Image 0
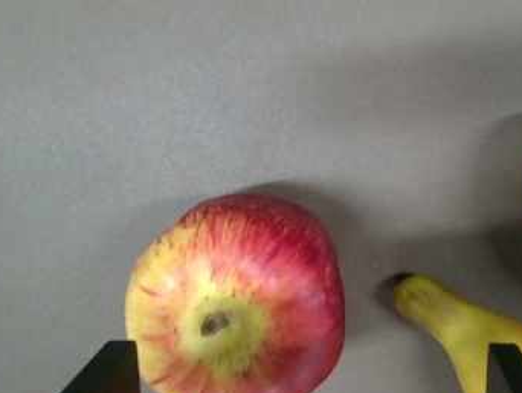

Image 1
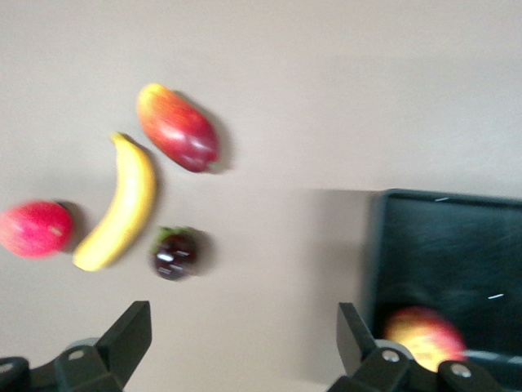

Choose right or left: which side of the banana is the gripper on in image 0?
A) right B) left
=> B)
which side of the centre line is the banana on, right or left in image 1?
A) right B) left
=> B)
